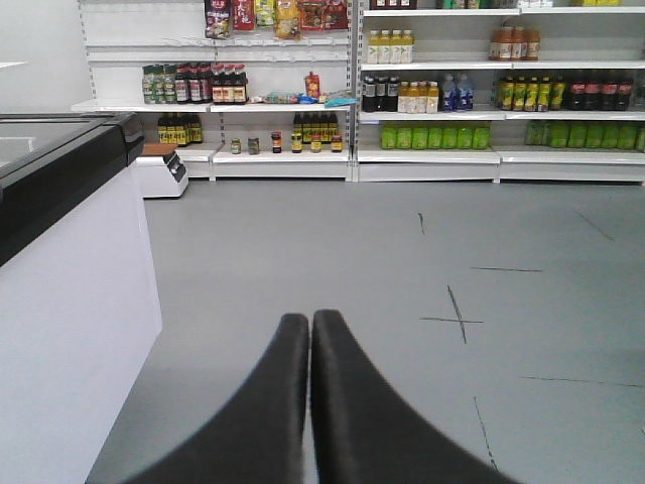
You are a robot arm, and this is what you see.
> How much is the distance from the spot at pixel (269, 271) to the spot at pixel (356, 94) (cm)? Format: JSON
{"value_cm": 172.5}
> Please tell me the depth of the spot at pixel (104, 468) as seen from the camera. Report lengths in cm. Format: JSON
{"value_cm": 121.5}
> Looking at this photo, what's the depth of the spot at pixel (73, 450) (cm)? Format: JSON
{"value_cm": 74.7}
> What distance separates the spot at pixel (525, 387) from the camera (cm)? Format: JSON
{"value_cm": 144.7}
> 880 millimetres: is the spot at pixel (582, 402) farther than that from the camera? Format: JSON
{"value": true}
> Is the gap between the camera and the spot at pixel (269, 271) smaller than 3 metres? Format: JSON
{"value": true}
